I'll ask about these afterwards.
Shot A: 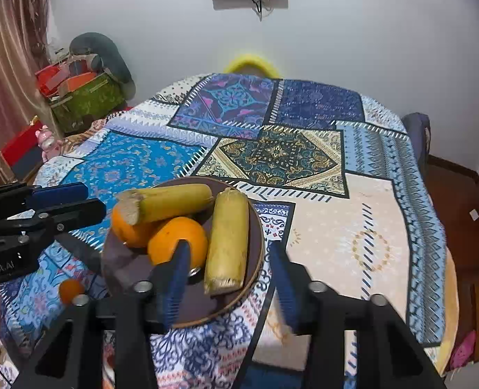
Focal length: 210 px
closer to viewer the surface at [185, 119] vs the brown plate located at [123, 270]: the brown plate located at [123, 270]
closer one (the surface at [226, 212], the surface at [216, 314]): the surface at [216, 314]
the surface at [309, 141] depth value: 38.5 cm
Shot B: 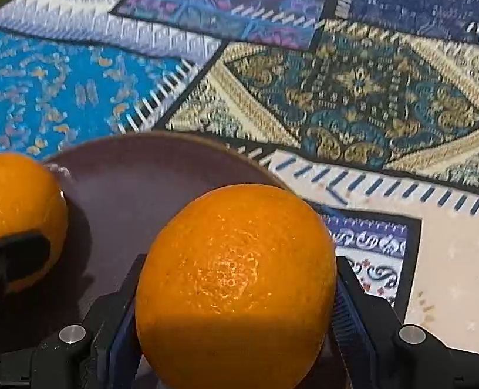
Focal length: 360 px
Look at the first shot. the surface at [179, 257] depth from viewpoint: 9.9 cm
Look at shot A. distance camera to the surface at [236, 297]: 18.0 cm
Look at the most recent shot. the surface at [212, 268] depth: 8.0 cm
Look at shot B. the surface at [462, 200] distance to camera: 17.3 cm
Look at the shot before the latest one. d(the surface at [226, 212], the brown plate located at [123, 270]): 14.3 cm
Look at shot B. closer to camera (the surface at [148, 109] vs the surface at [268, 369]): the surface at [268, 369]
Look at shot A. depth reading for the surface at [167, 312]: 6.8 cm
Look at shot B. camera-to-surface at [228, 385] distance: 7.5 cm
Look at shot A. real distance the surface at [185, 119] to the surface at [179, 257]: 40.5 cm
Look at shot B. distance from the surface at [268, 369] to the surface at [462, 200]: 15.5 cm
